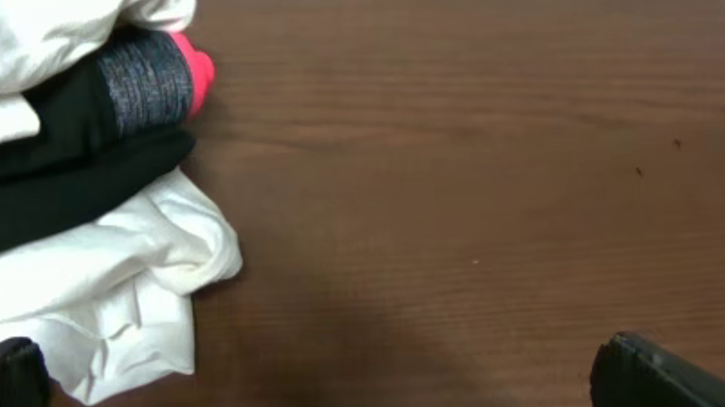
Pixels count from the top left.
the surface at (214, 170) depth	31 centimeters.
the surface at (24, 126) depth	19 centimeters.
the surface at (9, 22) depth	18 centimeters.
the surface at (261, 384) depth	24 centimeters.
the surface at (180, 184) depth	26 centimeters.
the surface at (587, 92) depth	37 centimeters.
